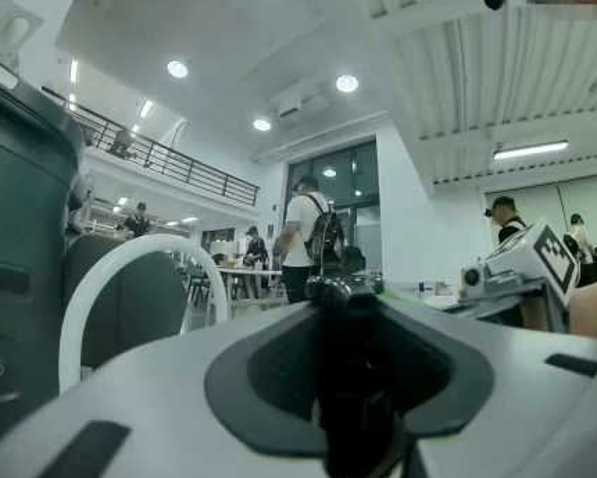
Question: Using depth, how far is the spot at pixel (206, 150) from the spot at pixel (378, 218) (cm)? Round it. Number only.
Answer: 530

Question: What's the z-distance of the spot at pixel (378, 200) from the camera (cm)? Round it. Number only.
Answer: 496

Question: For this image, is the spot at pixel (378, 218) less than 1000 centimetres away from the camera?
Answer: Yes

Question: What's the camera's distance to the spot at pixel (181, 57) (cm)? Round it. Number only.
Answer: 351

